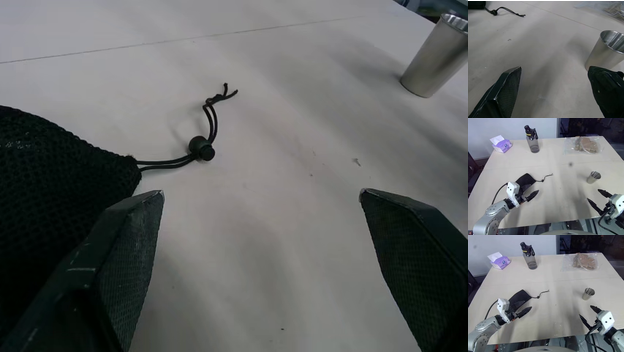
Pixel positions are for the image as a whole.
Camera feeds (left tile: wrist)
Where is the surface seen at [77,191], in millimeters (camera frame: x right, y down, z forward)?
(-65, 6, 119)

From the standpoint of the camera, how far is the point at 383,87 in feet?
1.11

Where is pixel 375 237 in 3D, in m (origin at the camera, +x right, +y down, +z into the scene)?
(0.046, 0.020, 0.092)

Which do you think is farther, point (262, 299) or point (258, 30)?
point (258, 30)

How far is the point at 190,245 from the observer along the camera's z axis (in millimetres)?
147

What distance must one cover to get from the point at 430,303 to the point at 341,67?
13.11 inches

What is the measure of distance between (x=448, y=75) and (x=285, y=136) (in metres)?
0.25

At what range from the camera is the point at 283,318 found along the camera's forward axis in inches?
5.34

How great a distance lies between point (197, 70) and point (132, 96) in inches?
2.82

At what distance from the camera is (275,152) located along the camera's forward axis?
211mm

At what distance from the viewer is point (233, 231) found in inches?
6.25

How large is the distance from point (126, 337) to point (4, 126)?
0.11 m

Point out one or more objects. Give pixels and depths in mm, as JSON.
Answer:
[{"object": "fabric", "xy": [51, 183], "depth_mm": 115}]

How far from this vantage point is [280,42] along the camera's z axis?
346 mm

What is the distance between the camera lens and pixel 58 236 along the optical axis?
4.01 inches

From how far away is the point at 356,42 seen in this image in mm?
418

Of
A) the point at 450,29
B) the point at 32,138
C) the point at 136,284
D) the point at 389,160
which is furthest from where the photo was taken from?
the point at 450,29

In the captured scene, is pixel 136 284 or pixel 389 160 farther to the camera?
pixel 389 160
